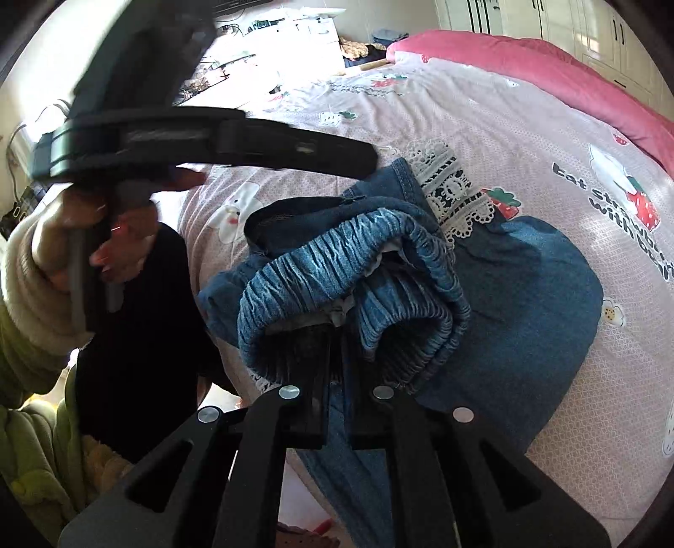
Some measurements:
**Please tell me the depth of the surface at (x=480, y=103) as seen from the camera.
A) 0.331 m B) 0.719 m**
A

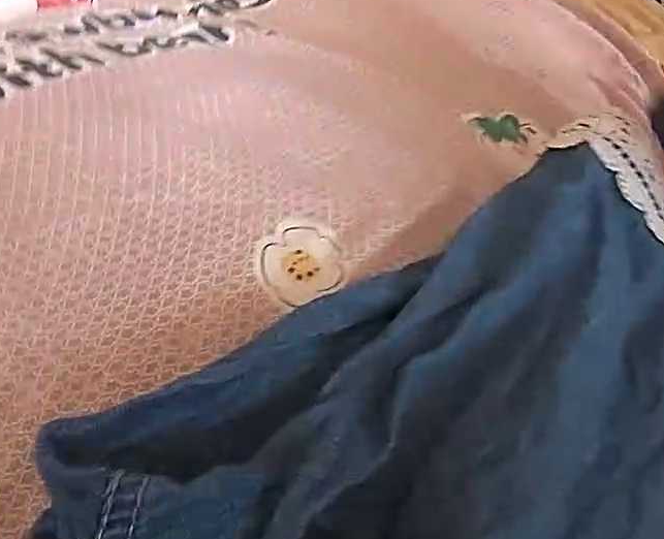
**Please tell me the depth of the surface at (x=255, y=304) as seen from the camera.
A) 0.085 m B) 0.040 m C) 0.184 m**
C

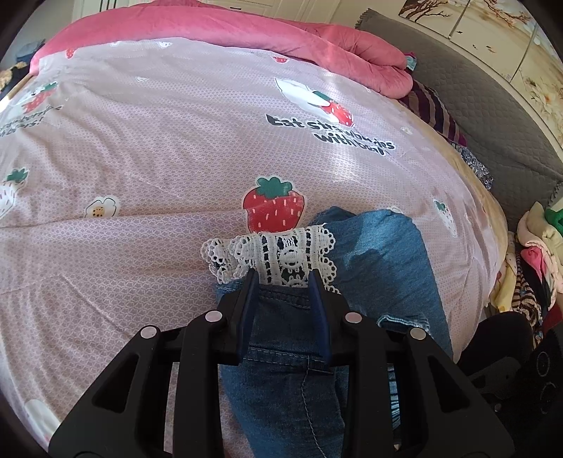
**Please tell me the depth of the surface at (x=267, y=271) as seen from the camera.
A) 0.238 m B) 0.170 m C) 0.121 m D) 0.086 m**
C

